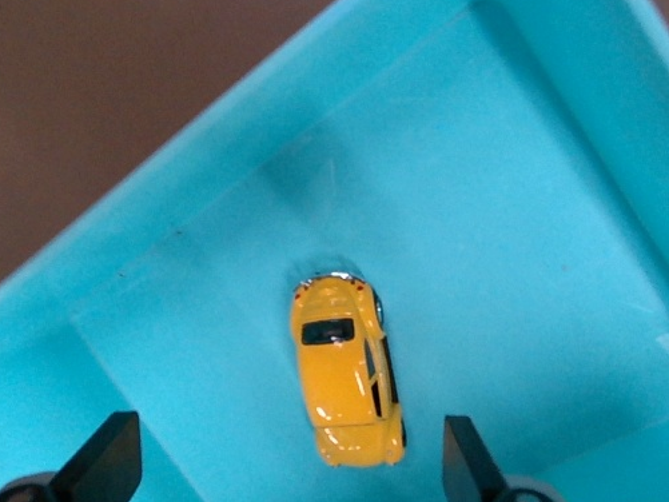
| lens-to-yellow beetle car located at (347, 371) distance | 238 mm |
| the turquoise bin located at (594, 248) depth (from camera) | 243 mm |
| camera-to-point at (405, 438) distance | 274 mm |
